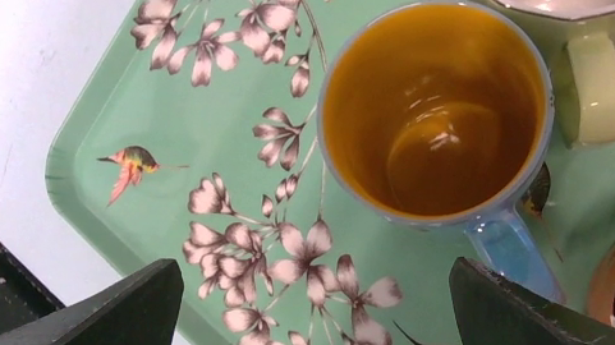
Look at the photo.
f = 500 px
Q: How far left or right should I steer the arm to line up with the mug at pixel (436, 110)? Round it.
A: 7 centimetres to the right
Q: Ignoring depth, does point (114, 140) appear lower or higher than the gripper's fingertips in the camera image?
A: Higher
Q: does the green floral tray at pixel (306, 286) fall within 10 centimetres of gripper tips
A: No
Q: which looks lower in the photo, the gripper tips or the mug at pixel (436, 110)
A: The gripper tips
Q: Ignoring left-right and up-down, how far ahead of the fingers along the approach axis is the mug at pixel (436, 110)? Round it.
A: 14 centimetres
